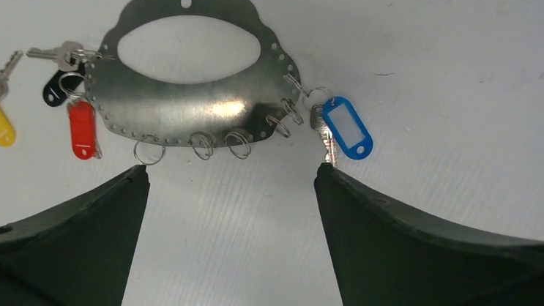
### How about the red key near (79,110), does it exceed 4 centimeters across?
No.

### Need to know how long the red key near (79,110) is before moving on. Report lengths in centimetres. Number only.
5.0

